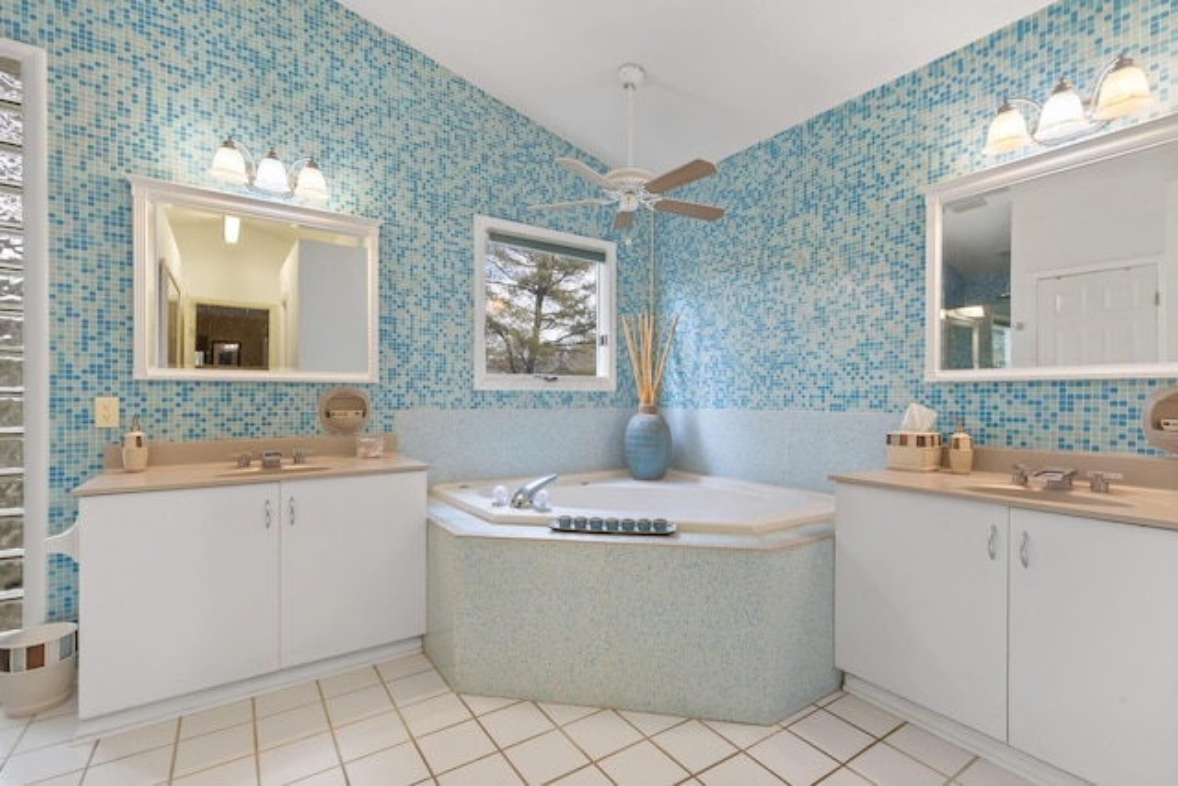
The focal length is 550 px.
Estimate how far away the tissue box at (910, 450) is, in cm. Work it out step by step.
Edge pixels: (886, 450), (942, 450)
True size ≈ 22.0 cm
Apparent size = 942 − 886 = 56 px
Distance = focal length × true size / apparent size = 550 × 22.0 / 56 = 216.1 cm
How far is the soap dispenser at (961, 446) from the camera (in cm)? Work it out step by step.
Edge pixels: (961, 418), (960, 474)
True size ≈ 21.3 cm
Apparent size = √((961 − 960)² + (474 − 418)²) = 56 px
Distance = focal length × true size / apparent size = 550 × 21.3 / 56 = 209.2 cm
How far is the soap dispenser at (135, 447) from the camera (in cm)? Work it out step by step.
Edge pixels: (135, 416), (135, 472)
True size ≈ 20.7 cm
Apparent size = 472 − 416 = 56 px
Distance = focal length × true size / apparent size = 550 × 20.7 / 56 = 203.3 cm
